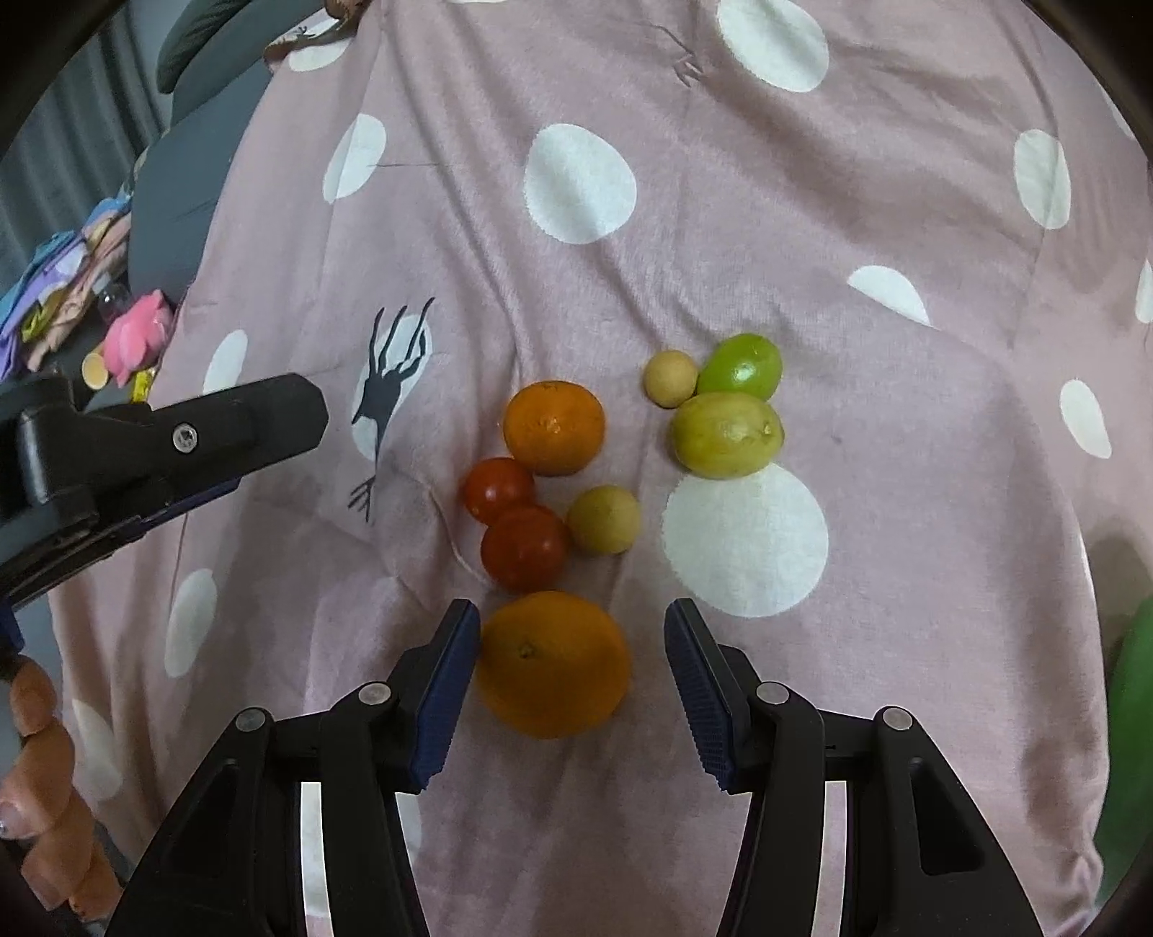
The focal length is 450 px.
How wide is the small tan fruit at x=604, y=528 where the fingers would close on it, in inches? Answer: 1.1 inches, roughly.
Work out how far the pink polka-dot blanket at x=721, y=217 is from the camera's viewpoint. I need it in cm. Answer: Its depth is about 19.4 centimetres.
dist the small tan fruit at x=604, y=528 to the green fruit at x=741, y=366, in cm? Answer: 9.2 centimetres
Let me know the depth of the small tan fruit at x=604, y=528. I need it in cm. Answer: That's 15.3 centimetres.
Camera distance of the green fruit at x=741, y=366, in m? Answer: Maybe 0.174 metres.
